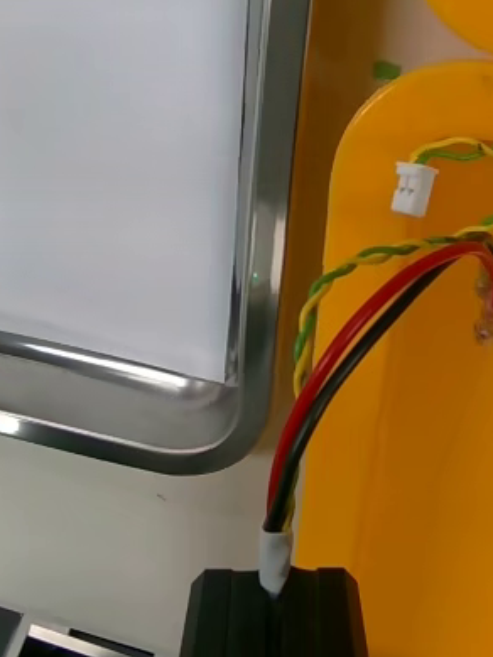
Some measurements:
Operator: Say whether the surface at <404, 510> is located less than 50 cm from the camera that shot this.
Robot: Yes
